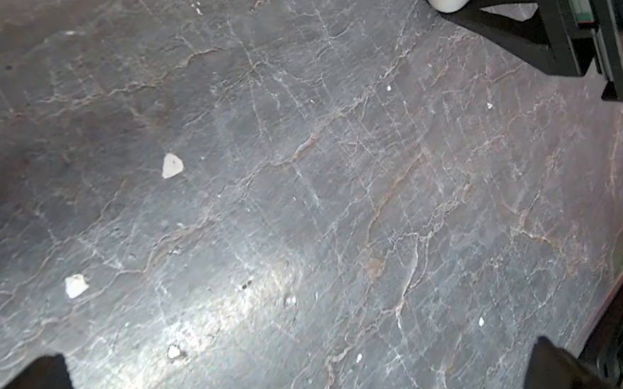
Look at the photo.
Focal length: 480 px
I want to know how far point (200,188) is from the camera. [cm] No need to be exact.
19 centimeters

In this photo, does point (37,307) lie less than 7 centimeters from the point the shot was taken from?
No

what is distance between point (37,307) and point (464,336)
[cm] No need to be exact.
23 centimeters

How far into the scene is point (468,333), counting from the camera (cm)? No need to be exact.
30 centimeters

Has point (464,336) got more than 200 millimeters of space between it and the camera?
Yes

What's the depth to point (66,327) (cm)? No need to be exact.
16 centimeters

